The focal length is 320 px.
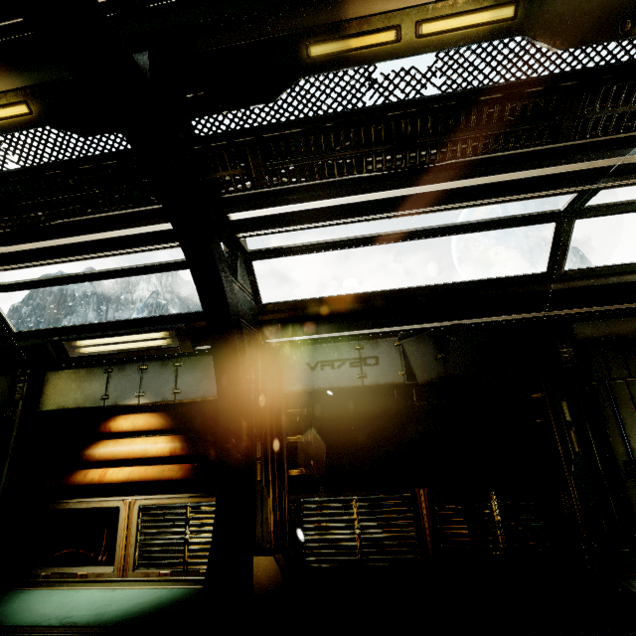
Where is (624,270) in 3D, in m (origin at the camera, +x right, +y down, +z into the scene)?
(3.52, -0.54, 3.65)

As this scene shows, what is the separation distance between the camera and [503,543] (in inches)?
136

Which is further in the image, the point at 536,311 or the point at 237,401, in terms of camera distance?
the point at 536,311

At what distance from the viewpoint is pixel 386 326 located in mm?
4145

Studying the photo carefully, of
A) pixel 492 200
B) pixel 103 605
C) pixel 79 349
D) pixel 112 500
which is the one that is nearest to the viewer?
pixel 492 200

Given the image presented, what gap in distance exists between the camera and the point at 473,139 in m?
2.56

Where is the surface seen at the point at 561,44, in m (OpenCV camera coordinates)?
(1.67, -1.87, 2.18)

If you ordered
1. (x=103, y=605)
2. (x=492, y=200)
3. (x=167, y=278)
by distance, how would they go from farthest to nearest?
(x=167, y=278) > (x=103, y=605) > (x=492, y=200)

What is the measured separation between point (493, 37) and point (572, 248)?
86.2 m

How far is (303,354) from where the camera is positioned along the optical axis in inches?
168

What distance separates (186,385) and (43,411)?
7.12ft

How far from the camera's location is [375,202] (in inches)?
118

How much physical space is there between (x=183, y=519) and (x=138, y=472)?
2.81ft

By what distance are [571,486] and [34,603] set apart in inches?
235

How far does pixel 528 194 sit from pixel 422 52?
1650 mm

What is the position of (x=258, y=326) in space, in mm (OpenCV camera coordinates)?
(-773, 110, 4156)

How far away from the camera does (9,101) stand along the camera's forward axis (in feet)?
8.11

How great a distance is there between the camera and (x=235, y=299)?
125 inches

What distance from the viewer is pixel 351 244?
3.66 metres

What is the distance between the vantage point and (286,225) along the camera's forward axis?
3246mm

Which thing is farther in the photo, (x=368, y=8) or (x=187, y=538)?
(x=187, y=538)

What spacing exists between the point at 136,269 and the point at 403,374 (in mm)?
3581
